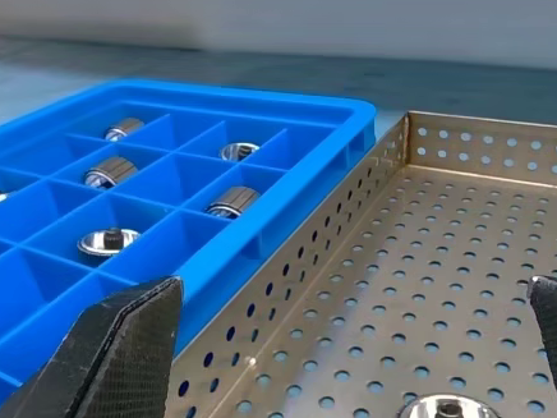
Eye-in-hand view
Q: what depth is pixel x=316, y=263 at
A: approximately 264 millimetres
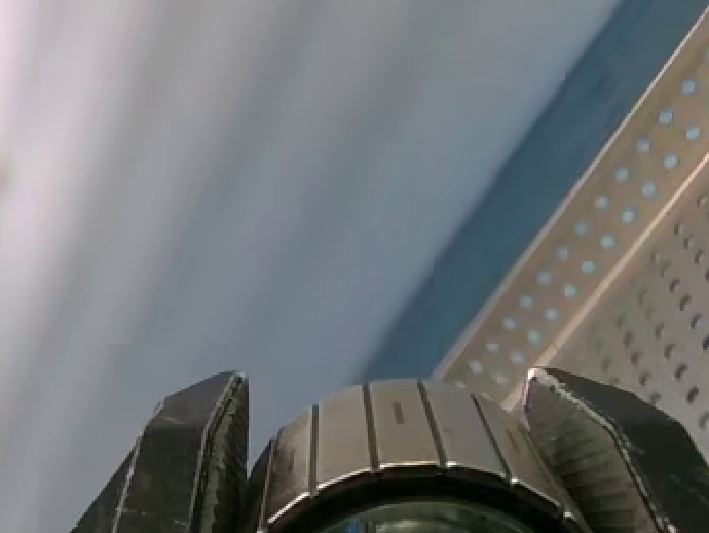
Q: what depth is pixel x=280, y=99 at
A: approximately 630 millimetres
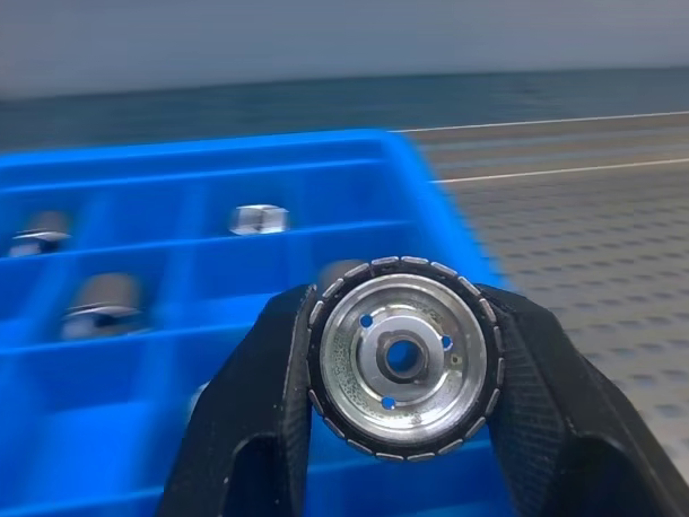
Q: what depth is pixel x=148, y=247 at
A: approximately 207 millimetres
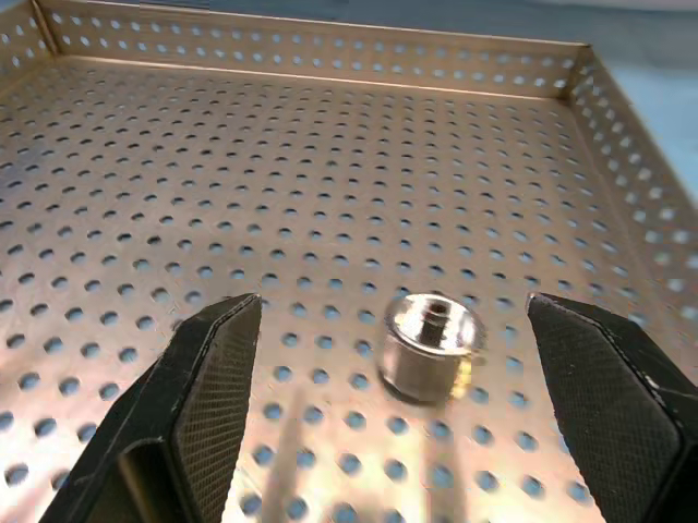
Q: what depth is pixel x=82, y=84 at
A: approximately 301 millimetres
